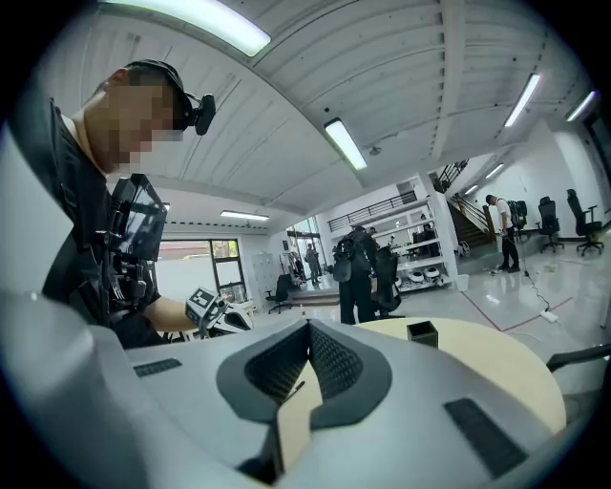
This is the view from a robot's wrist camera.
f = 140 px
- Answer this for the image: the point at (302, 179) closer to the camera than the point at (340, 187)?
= yes
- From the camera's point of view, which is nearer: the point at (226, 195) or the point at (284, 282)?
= point at (226, 195)
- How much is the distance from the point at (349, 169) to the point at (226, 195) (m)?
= 2.32
